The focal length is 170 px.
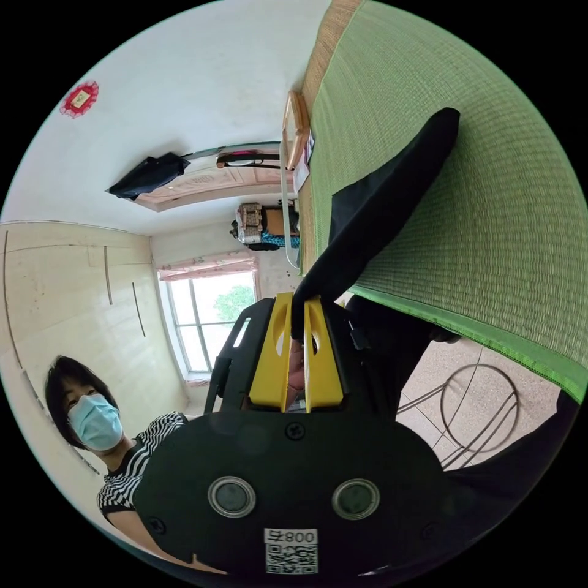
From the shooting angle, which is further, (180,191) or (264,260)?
(264,260)

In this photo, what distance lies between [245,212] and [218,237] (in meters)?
1.34

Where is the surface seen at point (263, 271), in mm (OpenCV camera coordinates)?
(-830, -738, 4313)

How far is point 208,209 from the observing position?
3.00 metres

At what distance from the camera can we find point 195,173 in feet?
5.46

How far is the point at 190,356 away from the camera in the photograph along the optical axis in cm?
510.8

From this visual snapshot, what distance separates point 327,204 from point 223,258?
12.935ft

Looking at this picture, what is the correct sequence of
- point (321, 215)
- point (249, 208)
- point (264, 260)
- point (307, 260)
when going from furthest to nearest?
1. point (264, 260)
2. point (249, 208)
3. point (307, 260)
4. point (321, 215)

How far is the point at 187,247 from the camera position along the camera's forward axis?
394.1 centimetres

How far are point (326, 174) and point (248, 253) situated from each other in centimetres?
376.1

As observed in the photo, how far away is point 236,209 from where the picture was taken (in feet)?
10.64

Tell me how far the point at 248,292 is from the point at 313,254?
377.8 centimetres

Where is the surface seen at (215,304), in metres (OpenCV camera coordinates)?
(-2.291, 0.108, 4.597)

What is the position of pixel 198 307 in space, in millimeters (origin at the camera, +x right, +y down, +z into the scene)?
(-2868, 218, 4604)

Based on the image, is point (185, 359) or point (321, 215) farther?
point (185, 359)

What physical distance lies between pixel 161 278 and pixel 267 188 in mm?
3910

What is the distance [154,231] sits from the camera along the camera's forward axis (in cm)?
342.1

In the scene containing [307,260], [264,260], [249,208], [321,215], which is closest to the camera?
[321,215]

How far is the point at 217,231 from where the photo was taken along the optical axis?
3.91 m

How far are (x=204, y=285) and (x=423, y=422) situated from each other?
5157 millimetres

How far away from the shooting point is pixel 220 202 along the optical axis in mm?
2784

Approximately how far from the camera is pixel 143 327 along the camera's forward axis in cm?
358.7

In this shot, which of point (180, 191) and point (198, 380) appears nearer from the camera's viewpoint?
point (180, 191)
